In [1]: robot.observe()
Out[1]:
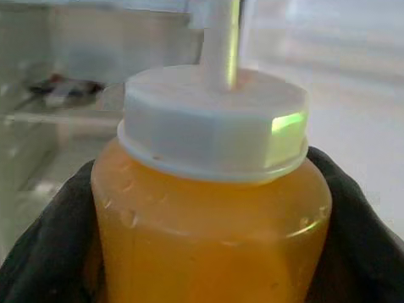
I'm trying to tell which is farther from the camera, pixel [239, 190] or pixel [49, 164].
Pixel [49, 164]
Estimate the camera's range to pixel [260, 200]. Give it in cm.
~6.1 cm
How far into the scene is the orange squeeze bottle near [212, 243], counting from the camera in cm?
~5.6 cm
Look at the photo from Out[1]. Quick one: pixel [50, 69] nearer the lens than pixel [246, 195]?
Nope
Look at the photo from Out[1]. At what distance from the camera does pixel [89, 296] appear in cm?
~6.1 cm
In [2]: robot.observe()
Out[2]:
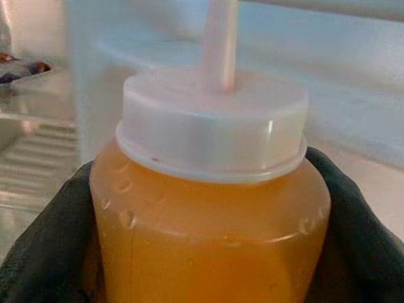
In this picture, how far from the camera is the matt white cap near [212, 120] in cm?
~5.5 cm
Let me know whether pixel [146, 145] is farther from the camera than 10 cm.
Nope
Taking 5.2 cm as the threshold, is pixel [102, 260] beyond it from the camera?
Yep
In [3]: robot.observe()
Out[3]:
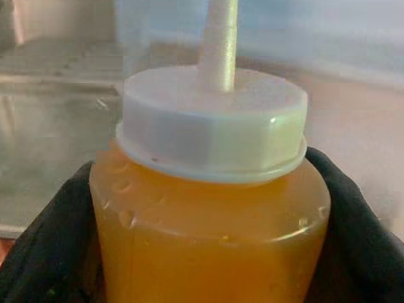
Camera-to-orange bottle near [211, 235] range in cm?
~5.5 cm
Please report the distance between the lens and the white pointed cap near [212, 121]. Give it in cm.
~5.5 cm
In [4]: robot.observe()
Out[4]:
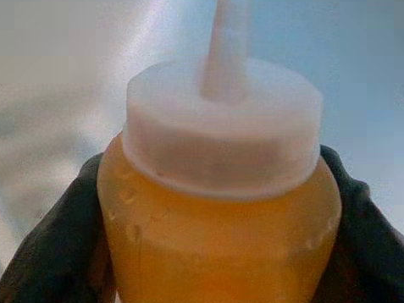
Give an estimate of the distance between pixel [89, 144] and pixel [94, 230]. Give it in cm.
~12.5 cm
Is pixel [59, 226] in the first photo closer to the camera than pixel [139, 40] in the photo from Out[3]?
Yep
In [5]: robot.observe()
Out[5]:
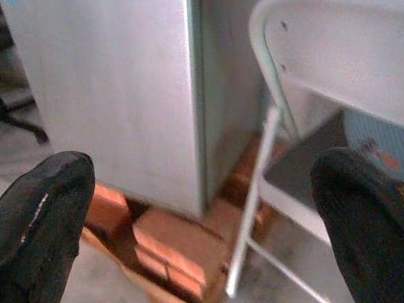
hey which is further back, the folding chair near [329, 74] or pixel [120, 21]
Pixel [120, 21]
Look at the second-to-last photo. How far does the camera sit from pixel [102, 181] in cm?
~6.4 cm
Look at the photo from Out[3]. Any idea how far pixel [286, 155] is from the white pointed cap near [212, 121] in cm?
~1.8 cm
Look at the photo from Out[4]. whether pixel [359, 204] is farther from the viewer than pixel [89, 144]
Nope
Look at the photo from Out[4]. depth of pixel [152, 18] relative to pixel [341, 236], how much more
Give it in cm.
~7.5 cm
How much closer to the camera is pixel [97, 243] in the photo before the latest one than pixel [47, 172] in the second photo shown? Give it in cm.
54.1 cm
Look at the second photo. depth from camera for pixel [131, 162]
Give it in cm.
~6.4 cm
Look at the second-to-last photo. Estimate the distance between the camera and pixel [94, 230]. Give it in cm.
~6.0 cm
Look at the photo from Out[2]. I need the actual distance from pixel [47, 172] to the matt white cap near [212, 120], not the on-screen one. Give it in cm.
~61.9 cm
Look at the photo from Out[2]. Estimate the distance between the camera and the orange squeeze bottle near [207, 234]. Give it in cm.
~5.5 cm
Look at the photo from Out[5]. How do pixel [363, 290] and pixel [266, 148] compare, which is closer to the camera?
Pixel [363, 290]
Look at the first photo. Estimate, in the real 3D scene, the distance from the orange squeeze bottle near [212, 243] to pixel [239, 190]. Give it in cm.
~1.1 cm
